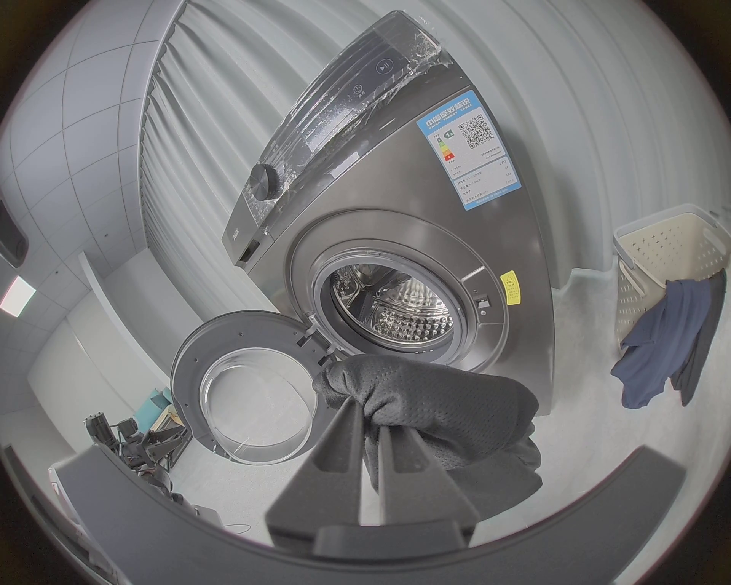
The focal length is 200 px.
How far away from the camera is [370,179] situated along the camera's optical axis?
0.719 ft

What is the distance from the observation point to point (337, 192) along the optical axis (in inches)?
9.65

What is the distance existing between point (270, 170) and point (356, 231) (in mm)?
164

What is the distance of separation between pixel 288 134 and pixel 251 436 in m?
0.67

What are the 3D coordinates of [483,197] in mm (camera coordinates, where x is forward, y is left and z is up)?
(182, -127, 102)

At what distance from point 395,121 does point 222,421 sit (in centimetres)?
67.4

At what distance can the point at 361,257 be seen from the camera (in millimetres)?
305

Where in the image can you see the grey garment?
(434,403)

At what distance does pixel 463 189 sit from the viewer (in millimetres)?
185

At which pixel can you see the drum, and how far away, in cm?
(392, 304), 71.9 cm

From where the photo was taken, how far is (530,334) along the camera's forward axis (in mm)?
253

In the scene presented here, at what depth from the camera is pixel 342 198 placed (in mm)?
250

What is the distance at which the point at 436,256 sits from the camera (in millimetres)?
260

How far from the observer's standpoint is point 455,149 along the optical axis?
16.3 cm

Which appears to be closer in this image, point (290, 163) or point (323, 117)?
point (323, 117)

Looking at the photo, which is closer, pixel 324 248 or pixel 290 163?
pixel 290 163

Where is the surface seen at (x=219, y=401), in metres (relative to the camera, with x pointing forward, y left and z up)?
(0.375, 0.356, -0.266)

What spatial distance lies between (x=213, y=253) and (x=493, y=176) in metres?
2.03

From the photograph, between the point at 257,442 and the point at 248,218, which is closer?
the point at 248,218
